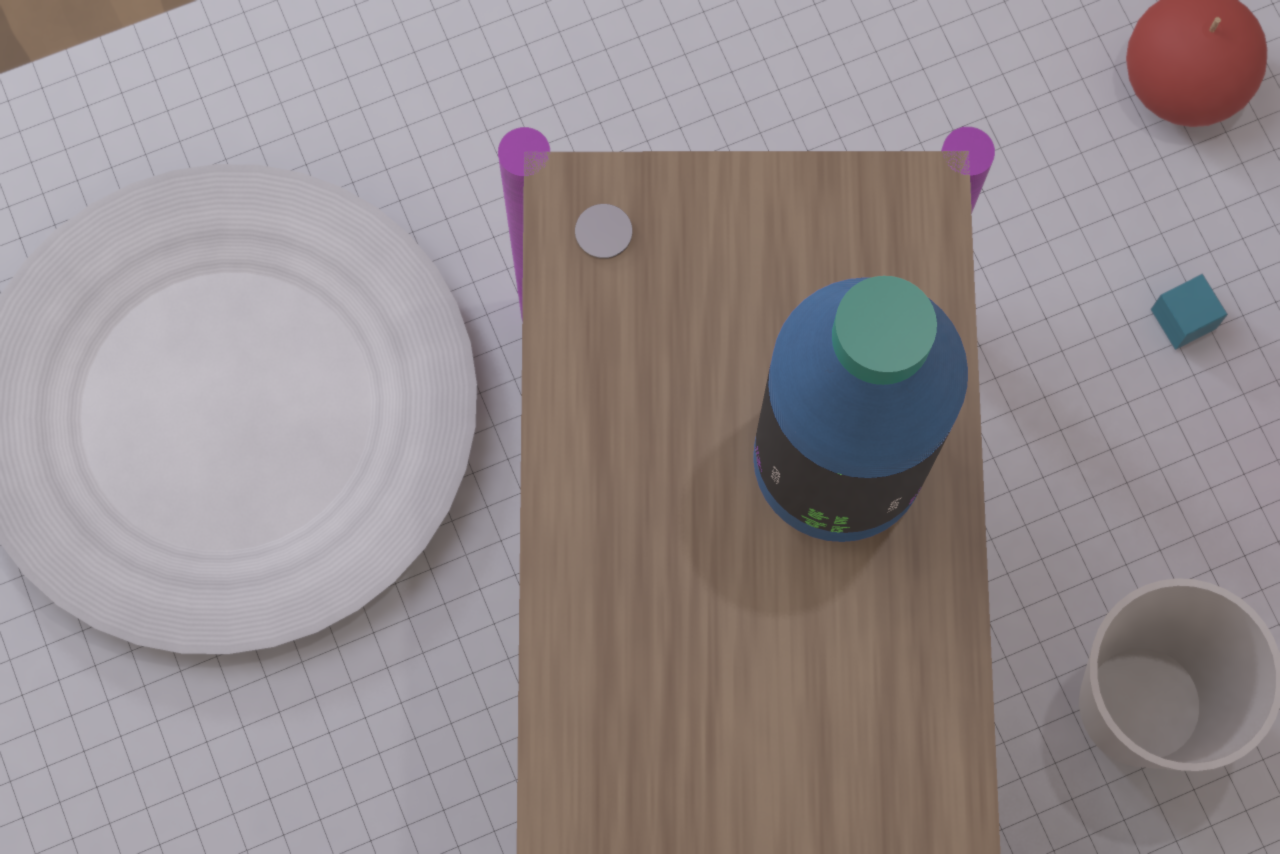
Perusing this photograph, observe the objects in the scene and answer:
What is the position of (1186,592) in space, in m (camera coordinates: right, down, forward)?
(0.223, 0.068, 0.932)

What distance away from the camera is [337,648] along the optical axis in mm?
1001

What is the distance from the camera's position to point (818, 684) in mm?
802

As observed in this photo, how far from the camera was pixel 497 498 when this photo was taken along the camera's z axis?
102.0cm

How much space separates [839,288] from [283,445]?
37.9 cm

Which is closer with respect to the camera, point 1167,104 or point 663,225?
point 663,225

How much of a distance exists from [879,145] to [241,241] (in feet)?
0.980

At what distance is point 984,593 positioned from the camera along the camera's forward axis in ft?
2.662

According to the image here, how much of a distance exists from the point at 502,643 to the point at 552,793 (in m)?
0.215

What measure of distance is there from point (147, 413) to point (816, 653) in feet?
1.211

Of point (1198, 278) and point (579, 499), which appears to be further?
point (1198, 278)

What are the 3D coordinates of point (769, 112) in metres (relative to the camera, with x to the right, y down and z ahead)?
(0.061, -0.148, 1.070)

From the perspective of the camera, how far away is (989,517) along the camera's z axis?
40.09 inches

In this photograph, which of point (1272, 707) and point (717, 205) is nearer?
point (717, 205)

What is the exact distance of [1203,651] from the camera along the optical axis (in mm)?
973

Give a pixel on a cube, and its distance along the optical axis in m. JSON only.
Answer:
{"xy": [1188, 311], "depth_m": 1.021}

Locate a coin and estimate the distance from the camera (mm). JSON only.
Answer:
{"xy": [603, 231], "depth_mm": 845}

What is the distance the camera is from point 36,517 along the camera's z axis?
1.003m

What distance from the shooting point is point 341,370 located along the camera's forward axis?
3.382 feet
